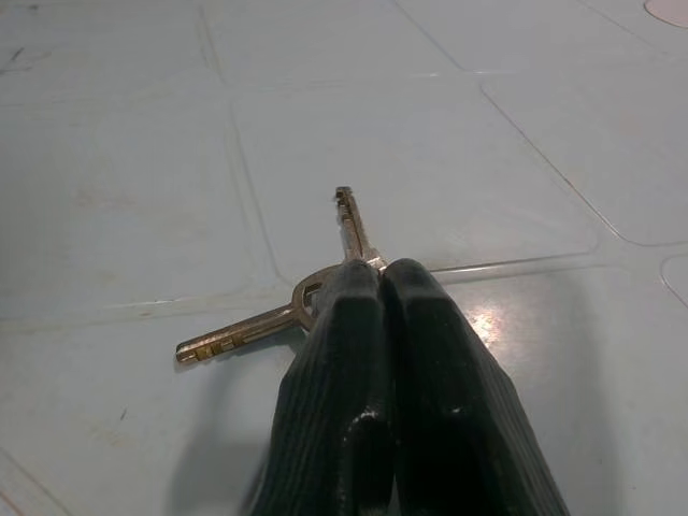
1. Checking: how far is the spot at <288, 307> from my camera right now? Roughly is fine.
121 millimetres
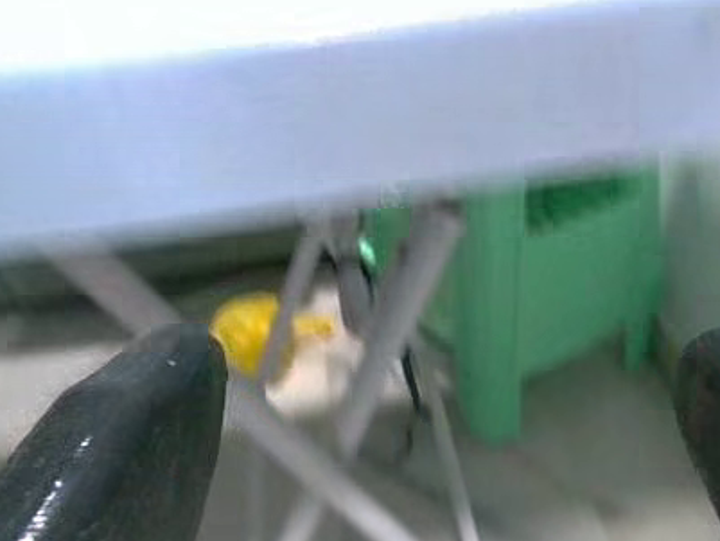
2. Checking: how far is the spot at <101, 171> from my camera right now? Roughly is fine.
173 millimetres
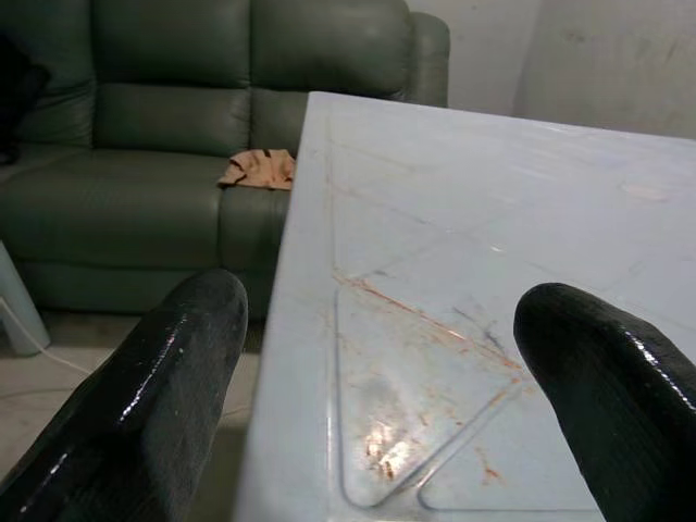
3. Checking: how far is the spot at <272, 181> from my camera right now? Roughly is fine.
1159 millimetres
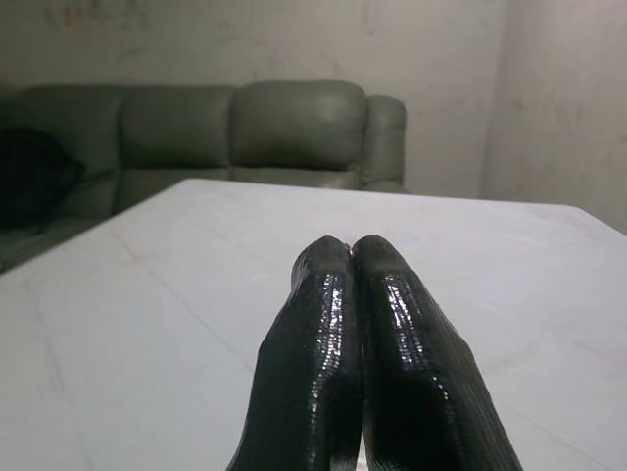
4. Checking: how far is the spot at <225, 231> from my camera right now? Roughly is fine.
597 millimetres
